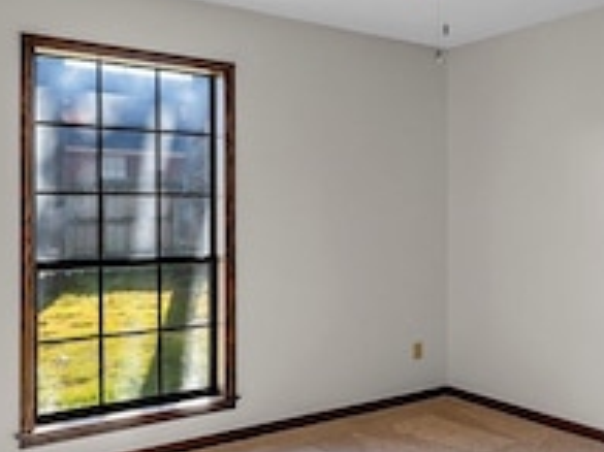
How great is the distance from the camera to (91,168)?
179 inches

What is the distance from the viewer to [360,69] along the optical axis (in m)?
5.19

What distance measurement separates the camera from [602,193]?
14.0ft

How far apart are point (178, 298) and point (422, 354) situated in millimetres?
1732

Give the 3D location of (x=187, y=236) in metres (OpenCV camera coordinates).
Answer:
(-0.58, 0.06, 4.79)

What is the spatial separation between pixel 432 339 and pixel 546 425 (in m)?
1.14

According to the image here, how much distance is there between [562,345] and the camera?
4567mm

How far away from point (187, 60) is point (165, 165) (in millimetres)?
595

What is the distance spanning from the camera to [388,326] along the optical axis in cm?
533

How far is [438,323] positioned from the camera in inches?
218

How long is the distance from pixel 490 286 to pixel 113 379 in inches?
91.5

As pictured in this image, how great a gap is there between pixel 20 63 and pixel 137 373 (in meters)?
1.69

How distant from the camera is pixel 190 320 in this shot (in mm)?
4792

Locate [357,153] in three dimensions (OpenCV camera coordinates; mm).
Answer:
(404, -471, 5186)

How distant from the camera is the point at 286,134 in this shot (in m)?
4.94

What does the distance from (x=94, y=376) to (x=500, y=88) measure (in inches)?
115

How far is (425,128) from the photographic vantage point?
5.45 m

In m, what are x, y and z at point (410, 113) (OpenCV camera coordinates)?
(0.78, -0.77, 5.39)
